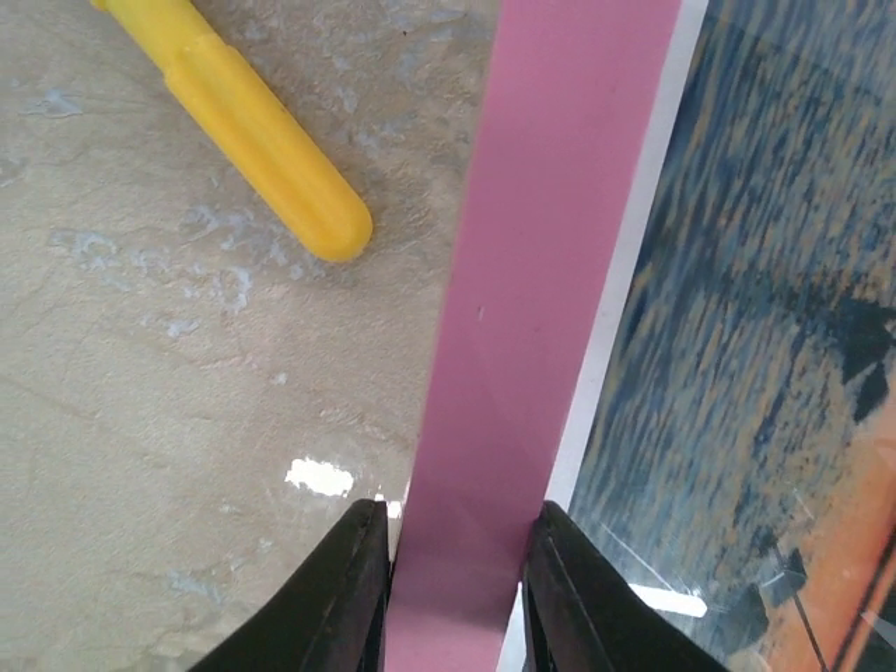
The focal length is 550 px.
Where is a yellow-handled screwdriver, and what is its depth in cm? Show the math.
Location: (210, 77)
Opposite edges: (212, 138), (268, 90)
Span in the image = √((268 − 212)² + (138 − 90)²) = 74 px
Real span ≈ 1.7 cm
Depth = focal length × real span / span in the image = 550 × 1.7 / 74 = 12.6 cm
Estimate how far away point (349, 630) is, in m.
0.07
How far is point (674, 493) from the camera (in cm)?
15.1
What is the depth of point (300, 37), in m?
0.13
